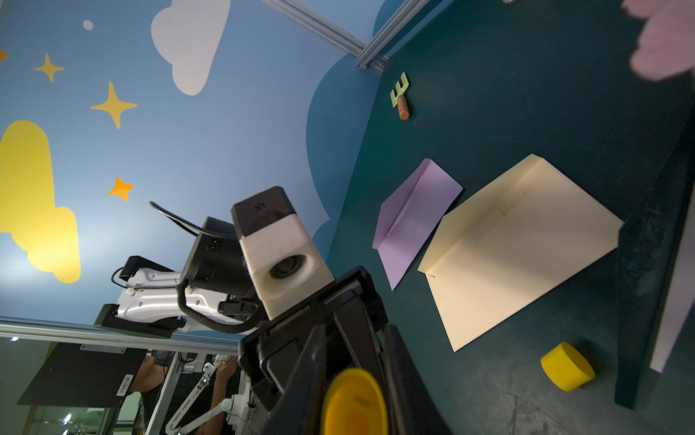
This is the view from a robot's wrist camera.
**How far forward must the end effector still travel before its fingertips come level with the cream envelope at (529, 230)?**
16.9 cm.

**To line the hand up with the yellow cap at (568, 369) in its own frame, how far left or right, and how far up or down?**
17.2 cm to the right / 11.2 cm down.

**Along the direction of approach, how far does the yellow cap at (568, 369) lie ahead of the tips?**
5.9 cm.

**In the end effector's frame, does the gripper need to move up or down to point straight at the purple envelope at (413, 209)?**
Down.

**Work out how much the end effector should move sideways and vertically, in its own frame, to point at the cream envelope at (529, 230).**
19.6 cm to the right / 5.8 cm down.

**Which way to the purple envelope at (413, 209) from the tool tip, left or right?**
Right.

